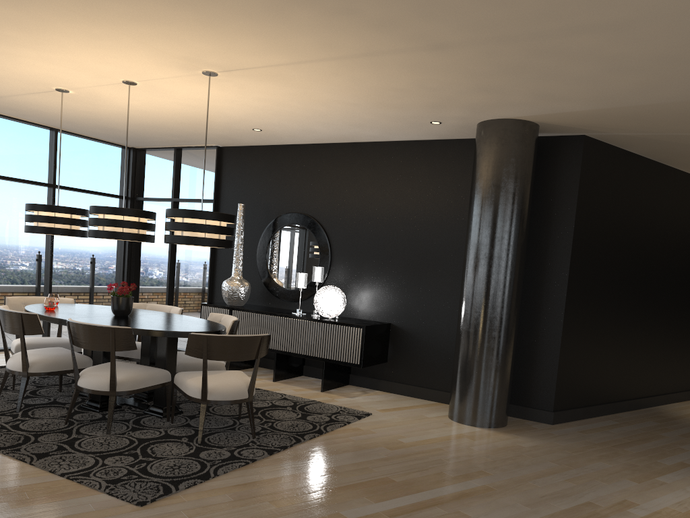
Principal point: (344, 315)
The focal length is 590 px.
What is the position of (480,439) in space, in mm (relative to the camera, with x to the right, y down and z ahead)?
(1143, 1037, 5006)

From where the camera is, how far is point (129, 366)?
4.61 meters

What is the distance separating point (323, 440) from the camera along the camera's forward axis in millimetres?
4625

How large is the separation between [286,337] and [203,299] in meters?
1.91

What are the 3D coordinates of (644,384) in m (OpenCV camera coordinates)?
(3.43, 0.78, 6.81)

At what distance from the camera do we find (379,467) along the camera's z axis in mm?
4093

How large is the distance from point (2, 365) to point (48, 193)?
2.31 meters

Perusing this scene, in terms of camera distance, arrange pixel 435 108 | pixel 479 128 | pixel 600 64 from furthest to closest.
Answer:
1. pixel 479 128
2. pixel 435 108
3. pixel 600 64

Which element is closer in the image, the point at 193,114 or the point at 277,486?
the point at 277,486

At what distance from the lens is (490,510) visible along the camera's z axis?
351 centimetres

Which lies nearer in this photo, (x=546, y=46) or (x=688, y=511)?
(x=546, y=46)

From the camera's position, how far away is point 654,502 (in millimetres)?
3856

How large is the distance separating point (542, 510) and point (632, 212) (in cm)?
388

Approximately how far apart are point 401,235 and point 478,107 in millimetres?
1821

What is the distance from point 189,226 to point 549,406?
3.72 metres

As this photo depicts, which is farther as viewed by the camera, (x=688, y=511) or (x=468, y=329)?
(x=468, y=329)

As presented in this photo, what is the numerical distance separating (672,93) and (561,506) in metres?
2.92

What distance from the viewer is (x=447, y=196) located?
243 inches

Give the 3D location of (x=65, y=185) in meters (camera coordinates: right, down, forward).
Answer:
(-3.56, -1.67, 7.58)

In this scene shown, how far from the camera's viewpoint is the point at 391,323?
653 cm

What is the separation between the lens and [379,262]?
259 inches

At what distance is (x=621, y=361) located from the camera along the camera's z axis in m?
6.42

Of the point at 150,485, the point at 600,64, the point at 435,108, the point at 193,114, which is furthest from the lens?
the point at 193,114
